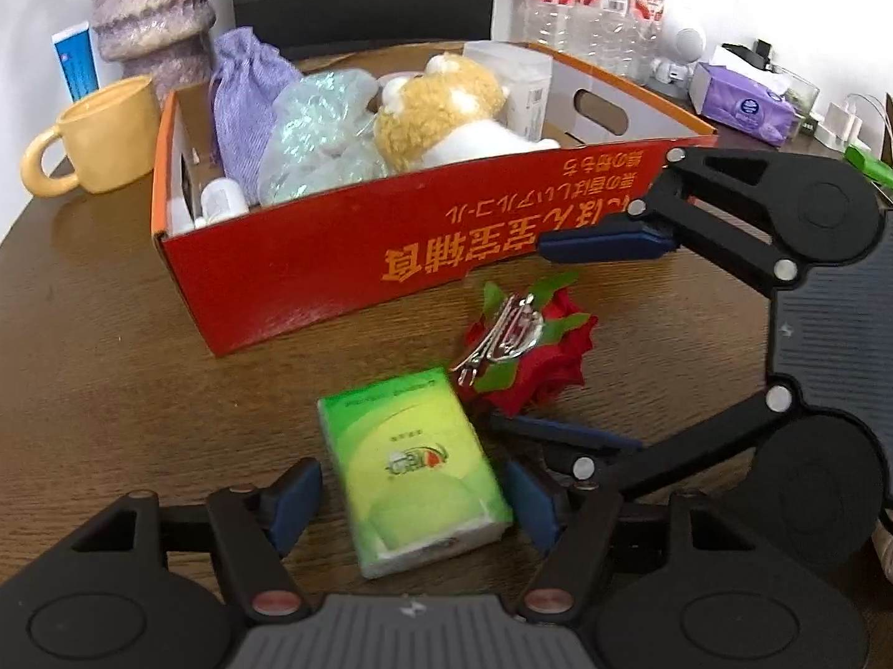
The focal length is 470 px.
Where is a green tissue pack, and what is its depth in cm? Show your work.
Location: (416, 470)
Endpoints: (342, 490), (483, 449)
Apparent size = sqrt((483 - 342)**2 + (490 - 449)**2) = 147 px
True size ~ 4.8 cm
Depth = focal length * true size / apparent size = 470 * 4.8 / 147 = 15.3 cm
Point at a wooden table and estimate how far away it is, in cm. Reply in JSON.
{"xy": [76, 370], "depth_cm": 19.8}
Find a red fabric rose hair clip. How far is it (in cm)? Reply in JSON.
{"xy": [528, 345], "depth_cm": 16.2}
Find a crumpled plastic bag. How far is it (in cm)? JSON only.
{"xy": [313, 133], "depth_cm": 24.5}
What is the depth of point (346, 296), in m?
0.211
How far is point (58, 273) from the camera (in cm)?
25.2
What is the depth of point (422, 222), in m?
0.196
